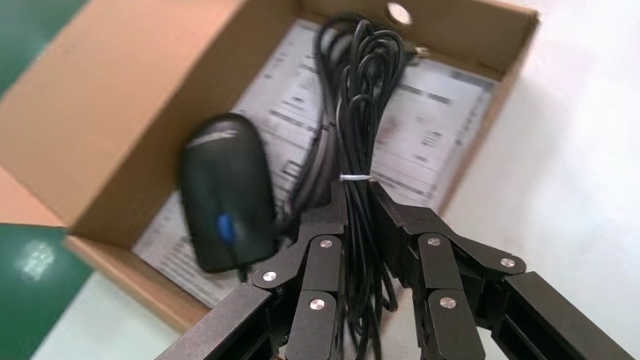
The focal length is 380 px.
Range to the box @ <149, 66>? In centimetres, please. Approximately 25.3 centimetres
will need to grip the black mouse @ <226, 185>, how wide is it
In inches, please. Approximately 2.2 inches
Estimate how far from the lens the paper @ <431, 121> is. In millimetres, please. Approximately 254 millimetres
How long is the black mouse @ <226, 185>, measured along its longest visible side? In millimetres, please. Approximately 99 millimetres
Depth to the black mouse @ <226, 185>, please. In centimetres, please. Approximately 23.6 centimetres
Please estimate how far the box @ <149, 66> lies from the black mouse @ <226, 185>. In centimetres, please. Approximately 9.9 centimetres
